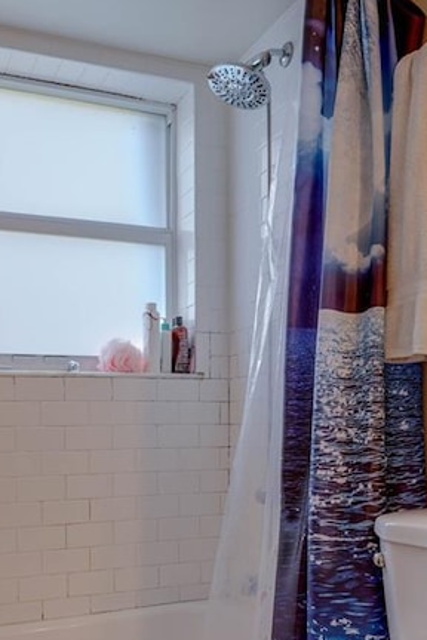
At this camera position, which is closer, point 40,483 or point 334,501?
point 334,501

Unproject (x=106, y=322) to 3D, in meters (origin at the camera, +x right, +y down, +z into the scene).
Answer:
(-0.39, 0.02, 2.45)

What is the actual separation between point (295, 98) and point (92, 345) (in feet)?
3.50

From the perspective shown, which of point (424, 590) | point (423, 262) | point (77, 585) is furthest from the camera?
point (77, 585)

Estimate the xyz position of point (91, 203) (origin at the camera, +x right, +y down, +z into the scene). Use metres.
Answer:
(-0.44, -0.40, 2.53)

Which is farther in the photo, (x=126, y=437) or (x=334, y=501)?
(x=126, y=437)

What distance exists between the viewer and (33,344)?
2.32 meters

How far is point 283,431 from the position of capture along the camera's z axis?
1589 mm

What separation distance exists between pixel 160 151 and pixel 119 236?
39 centimetres

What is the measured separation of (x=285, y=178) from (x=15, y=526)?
1291 mm

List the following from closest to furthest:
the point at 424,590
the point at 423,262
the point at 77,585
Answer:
the point at 424,590, the point at 423,262, the point at 77,585

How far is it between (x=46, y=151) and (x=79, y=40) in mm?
358

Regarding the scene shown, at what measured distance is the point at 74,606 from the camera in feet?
6.80

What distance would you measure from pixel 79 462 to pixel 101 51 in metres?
1.36

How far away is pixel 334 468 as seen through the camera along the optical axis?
4.86 feet

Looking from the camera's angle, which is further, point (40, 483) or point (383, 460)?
point (40, 483)

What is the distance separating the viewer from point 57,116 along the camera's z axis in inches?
99.8

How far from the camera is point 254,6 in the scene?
226 cm

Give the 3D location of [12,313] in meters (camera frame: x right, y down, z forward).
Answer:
(-0.69, -0.01, 2.31)

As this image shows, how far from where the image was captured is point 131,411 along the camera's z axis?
2.27 meters

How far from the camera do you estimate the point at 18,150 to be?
8.02ft

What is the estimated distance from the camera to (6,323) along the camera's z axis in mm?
2298

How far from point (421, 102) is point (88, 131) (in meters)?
1.34
